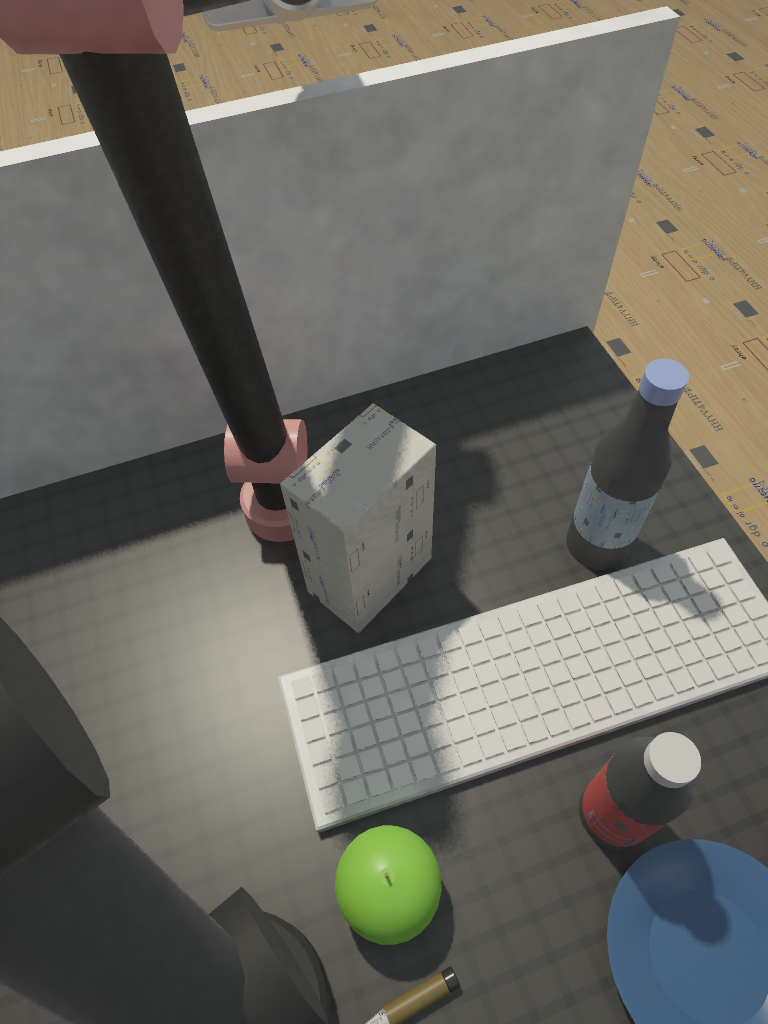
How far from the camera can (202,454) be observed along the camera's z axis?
784mm

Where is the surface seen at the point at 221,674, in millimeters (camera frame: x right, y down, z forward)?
(-144, 144, 647)

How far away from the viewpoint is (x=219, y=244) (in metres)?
0.419

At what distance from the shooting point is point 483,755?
0.587 m

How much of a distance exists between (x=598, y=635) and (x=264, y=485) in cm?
32.5

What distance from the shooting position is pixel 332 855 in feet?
1.848

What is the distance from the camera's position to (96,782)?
263 millimetres

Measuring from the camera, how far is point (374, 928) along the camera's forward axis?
48.6cm

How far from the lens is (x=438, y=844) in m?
0.565

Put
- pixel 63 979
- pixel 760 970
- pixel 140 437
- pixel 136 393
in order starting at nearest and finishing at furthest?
pixel 63 979 → pixel 760 970 → pixel 136 393 → pixel 140 437

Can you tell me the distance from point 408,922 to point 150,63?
1.675ft

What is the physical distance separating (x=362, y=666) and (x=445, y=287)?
1.273 feet

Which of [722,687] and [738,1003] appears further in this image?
[722,687]

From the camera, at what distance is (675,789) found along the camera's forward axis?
1.469 ft

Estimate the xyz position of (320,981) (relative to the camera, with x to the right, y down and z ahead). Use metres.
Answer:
(-0.043, 0.314, 0.490)

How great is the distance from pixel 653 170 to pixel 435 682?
2.300 meters

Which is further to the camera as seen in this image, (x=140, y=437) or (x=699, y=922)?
(x=140, y=437)
